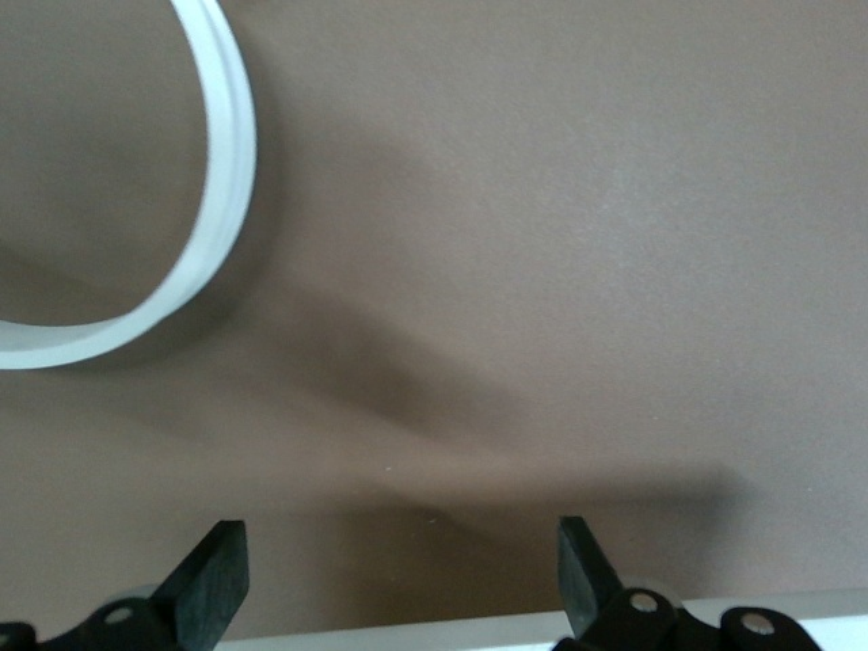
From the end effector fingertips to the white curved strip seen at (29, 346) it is 0.140 m.
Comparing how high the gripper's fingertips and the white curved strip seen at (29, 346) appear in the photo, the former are lower.
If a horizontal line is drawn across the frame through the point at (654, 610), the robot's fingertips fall above it.
